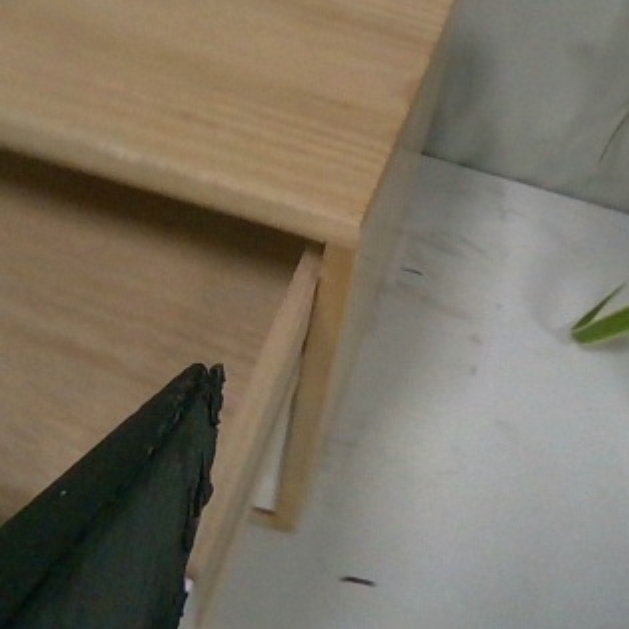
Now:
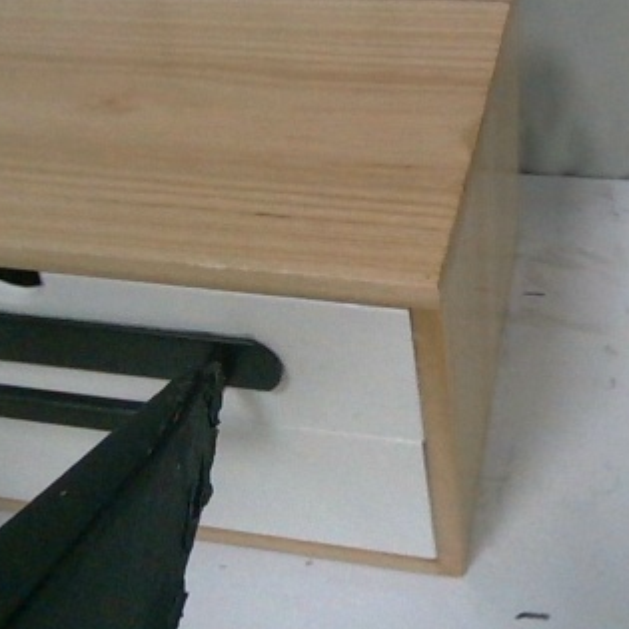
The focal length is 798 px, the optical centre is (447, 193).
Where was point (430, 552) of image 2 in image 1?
[268, 503]
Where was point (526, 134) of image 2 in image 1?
[433, 115]
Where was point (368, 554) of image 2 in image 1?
hidden
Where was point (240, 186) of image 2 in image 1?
[164, 83]
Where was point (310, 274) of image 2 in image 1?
[229, 186]
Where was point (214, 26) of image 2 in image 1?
out of view
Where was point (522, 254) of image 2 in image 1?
[406, 231]
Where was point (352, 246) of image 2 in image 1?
[277, 168]
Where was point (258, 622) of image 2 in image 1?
hidden
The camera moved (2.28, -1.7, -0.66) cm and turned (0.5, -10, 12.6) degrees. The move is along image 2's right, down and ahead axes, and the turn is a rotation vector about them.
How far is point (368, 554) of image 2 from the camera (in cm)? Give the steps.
In image 1: hidden, so can't triangulate
Depth by eye ≈ 39.3 cm
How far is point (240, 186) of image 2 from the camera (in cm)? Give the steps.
In image 1: (164, 83)
Lens distortion: small
Without the rotation = (164, 83) rotated by (-0.5, 10, -12.6) degrees = (297, 141)
Shift in x = 297 − 240 = 57 px
Pixels from centre = 297 − 447 = -150 px
Depth = (focal length × move right − pixels from centre × move ahead) / shift = (798 × 2.28 − (-150) × (-0.66)) / 57 = (1819.44 − 99) / 57 = 1720.44 / 57 = 30.2 cm
